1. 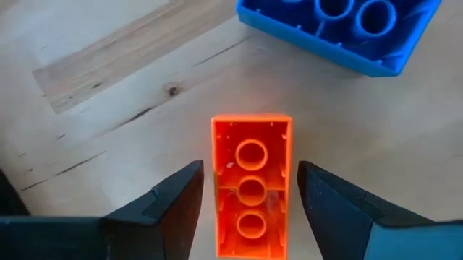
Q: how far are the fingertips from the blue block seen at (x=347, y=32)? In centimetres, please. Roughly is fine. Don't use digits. Seven centimetres
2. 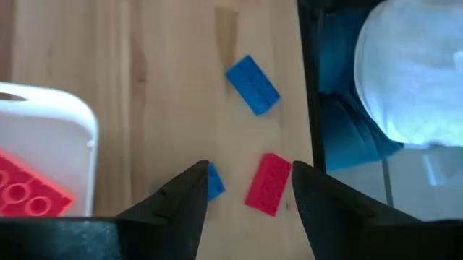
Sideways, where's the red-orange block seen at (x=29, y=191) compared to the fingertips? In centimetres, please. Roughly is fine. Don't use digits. Fifteen centimetres left
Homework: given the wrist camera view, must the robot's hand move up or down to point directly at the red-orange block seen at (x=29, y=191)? Down
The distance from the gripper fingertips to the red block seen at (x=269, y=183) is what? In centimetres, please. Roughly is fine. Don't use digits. Seventeen centimetres
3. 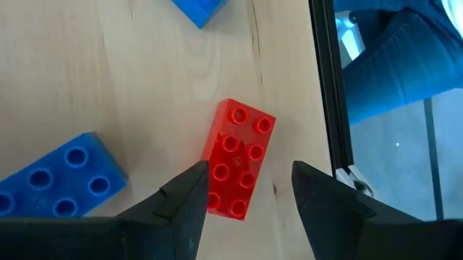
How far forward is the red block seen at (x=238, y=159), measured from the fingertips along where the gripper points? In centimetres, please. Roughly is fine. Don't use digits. Two centimetres
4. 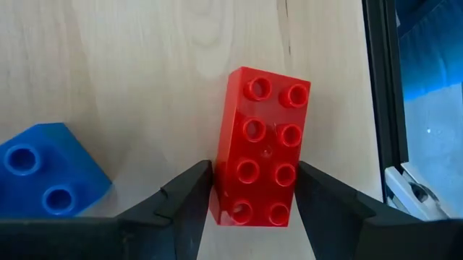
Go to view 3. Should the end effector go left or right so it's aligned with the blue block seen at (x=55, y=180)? Left
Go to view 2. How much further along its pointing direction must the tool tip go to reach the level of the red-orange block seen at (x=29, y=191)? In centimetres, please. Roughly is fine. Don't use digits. Four centimetres
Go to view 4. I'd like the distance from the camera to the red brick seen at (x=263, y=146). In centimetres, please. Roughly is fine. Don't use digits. Nine centimetres
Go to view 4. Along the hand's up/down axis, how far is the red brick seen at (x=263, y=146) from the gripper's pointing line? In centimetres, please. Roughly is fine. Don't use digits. Two centimetres up
